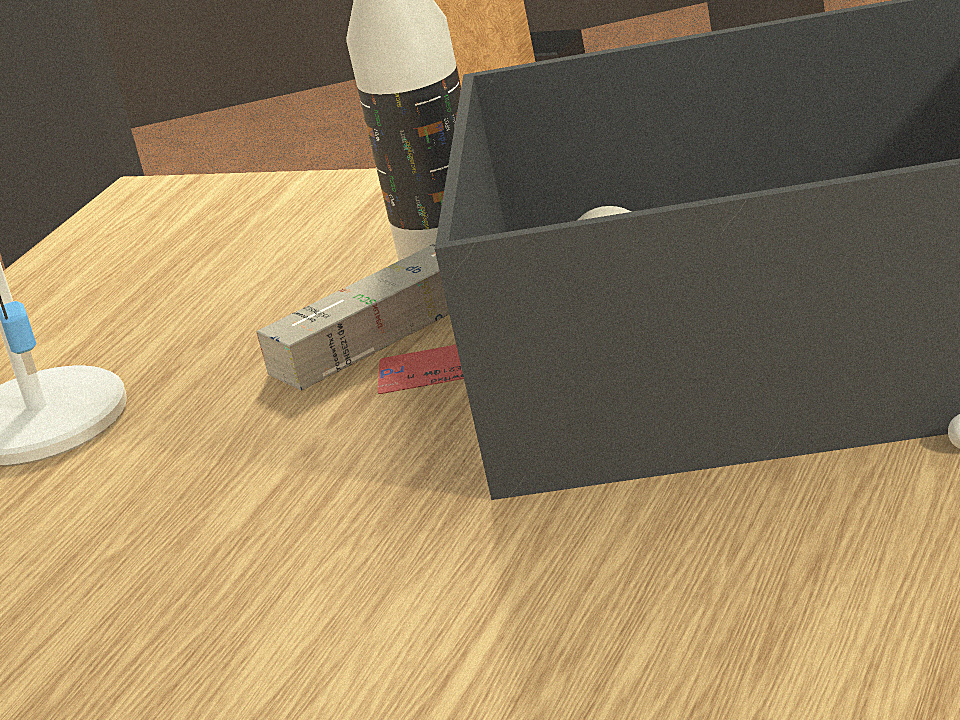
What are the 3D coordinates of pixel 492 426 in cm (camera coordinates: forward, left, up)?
(121.0, -0.7, -4.0)

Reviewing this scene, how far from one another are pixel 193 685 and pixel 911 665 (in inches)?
15.36

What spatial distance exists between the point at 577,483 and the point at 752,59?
0.358 metres

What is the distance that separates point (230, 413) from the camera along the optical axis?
140.9 cm

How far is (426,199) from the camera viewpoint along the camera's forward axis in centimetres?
151.8

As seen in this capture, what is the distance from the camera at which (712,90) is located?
4.639ft

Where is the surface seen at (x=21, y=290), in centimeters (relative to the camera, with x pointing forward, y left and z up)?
(168.9, 38.2, 5.8)

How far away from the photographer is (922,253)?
1146 millimetres

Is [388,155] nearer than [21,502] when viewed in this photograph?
No

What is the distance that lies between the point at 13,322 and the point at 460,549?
0.313 metres

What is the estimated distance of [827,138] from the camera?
1426mm

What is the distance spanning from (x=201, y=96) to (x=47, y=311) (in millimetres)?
3302

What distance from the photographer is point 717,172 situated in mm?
1442

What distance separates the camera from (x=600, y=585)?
3.701ft

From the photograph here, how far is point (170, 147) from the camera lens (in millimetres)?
4707

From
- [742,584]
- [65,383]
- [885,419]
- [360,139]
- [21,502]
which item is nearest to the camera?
[742,584]

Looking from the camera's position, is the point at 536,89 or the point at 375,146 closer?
the point at 536,89
